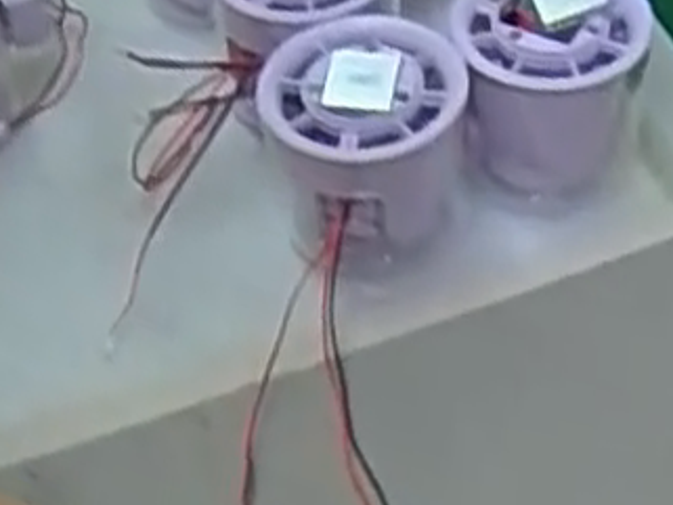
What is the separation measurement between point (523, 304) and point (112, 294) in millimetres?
121

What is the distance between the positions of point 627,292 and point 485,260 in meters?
0.046

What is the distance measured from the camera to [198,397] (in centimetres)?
41.1

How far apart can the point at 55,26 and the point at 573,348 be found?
0.195 m

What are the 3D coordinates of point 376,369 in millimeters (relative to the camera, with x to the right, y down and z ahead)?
(11, 33, 417)

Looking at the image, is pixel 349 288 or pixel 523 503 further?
pixel 349 288

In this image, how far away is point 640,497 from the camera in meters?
0.390

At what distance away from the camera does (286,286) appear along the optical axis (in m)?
0.438

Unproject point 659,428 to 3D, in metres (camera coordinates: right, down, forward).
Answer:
(0.088, 0.048, 0.402)

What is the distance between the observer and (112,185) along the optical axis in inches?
18.75

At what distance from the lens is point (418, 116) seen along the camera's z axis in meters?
0.423

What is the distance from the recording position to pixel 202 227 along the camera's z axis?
1.504 feet

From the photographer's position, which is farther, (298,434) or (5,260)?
(5,260)

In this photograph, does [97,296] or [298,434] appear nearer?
[298,434]

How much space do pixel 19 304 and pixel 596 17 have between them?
0.188m

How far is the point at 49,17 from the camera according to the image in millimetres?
487

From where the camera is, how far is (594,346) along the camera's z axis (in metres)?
0.419

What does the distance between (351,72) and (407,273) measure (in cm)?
6.4

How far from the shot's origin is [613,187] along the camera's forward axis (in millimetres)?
468

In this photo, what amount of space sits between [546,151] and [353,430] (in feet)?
0.341

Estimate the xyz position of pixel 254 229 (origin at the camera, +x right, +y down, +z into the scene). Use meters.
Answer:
(-0.024, -0.007, 0.454)
